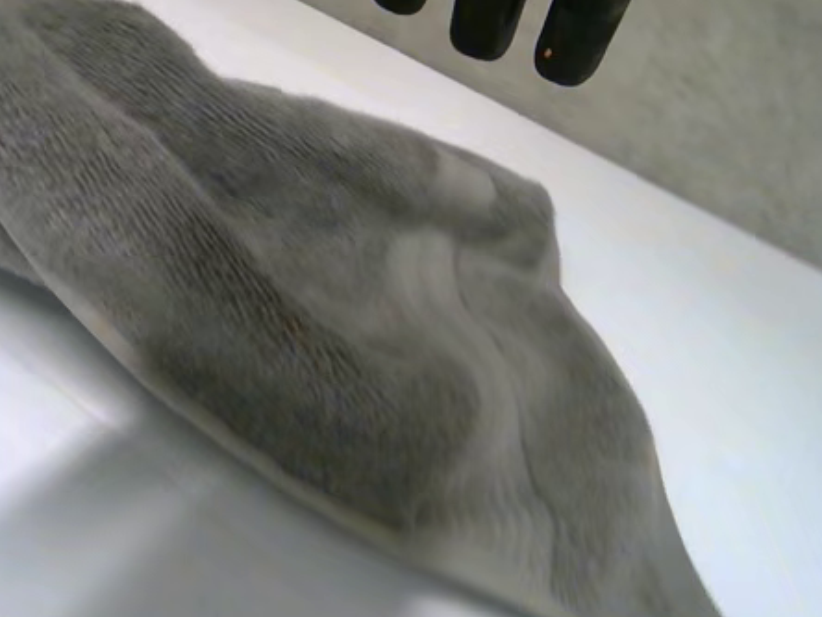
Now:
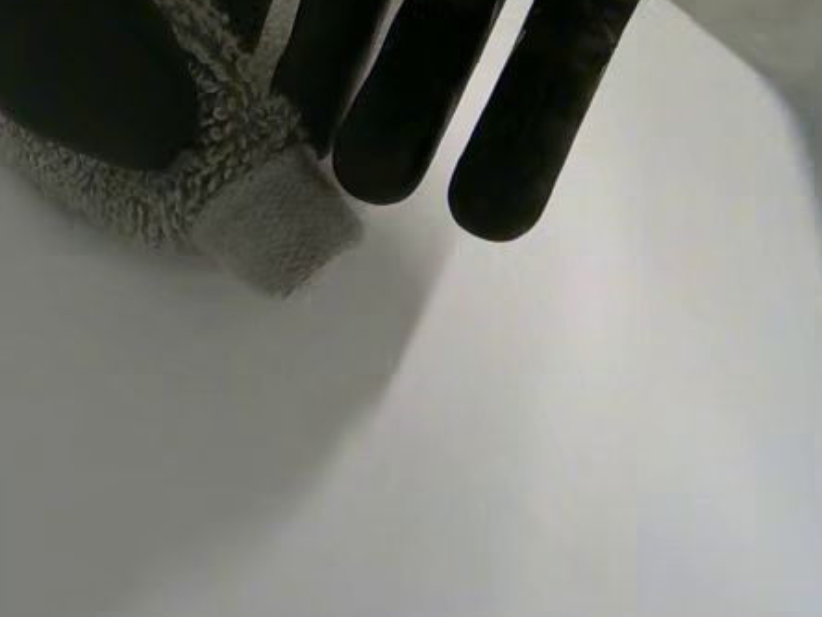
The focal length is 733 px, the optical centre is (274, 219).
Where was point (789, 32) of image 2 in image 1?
out of view
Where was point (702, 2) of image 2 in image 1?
out of view
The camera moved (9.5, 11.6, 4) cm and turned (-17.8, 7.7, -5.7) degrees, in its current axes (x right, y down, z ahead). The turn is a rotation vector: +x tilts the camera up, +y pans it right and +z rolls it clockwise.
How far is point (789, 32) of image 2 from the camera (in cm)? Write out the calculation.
In image 1: out of view, so can't triangulate
Depth ≈ 55.4 cm
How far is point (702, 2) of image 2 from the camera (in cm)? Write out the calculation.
In image 1: out of view, so can't triangulate
Depth ≈ 56.9 cm
